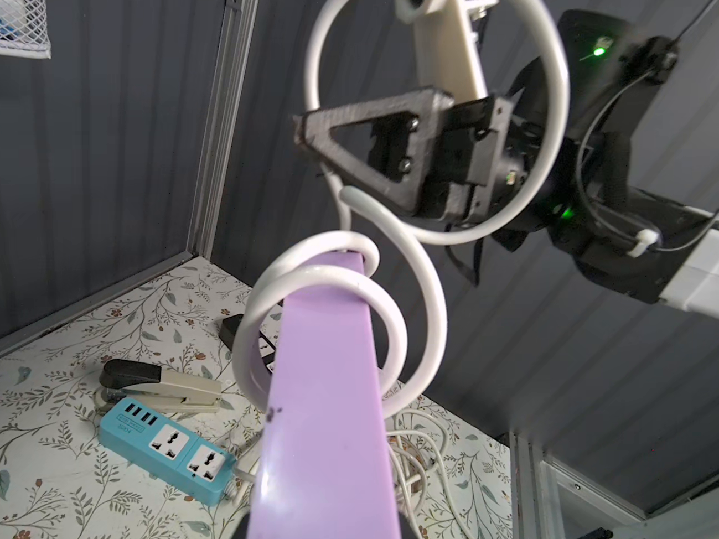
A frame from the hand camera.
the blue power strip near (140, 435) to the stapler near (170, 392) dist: 2.6in
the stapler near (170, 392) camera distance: 18.8in
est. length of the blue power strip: 6.3in
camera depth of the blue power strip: 16.7in
